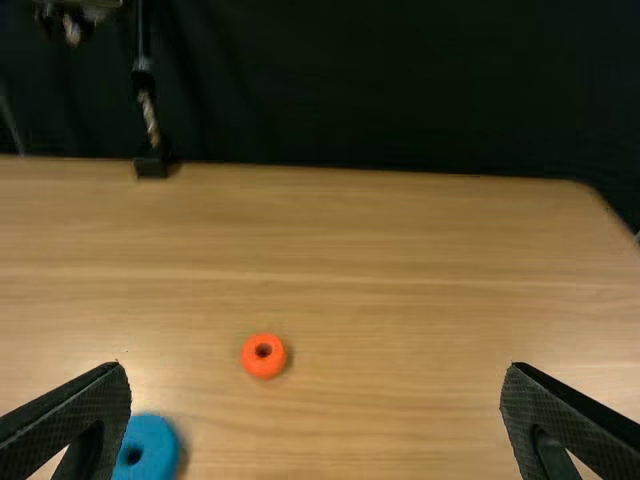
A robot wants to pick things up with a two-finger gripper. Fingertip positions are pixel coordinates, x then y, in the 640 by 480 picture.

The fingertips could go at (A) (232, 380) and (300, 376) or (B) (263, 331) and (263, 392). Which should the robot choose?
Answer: B

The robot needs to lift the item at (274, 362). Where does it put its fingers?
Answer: [[231, 363], [297, 356]]

